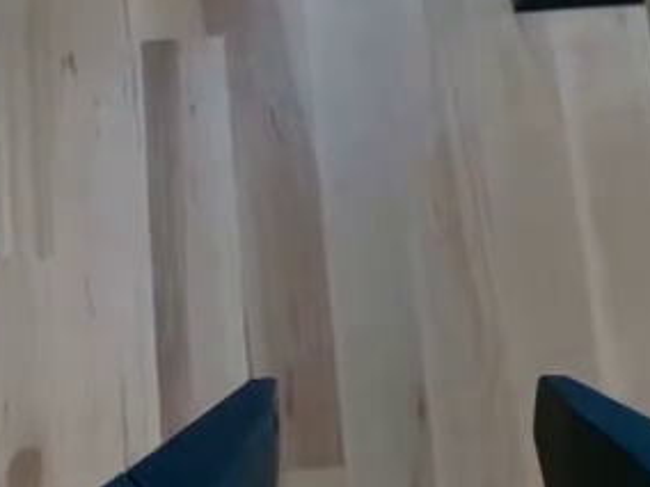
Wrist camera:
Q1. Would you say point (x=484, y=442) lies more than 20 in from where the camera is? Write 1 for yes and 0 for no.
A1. 0

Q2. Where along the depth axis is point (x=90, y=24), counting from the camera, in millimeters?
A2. 401 mm

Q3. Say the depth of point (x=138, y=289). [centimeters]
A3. 37.2 cm

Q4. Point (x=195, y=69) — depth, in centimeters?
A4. 39.7 cm

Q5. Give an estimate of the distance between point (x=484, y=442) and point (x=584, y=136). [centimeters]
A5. 17.1 cm

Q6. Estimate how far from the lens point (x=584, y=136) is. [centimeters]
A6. 39.6 cm

